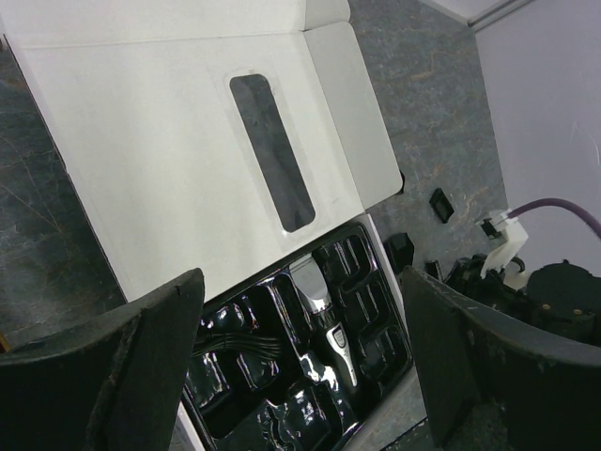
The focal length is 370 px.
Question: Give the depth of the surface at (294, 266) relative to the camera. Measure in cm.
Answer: I'd say 38.2 centimetres.

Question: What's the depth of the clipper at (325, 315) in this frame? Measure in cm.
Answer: It's about 38.2 centimetres away.

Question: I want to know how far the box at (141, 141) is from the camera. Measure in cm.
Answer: Estimated at 27.4 centimetres.

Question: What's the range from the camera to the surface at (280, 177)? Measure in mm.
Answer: It's about 353 millimetres away.

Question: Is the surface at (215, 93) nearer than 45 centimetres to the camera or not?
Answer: yes

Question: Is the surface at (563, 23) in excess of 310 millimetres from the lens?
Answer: yes

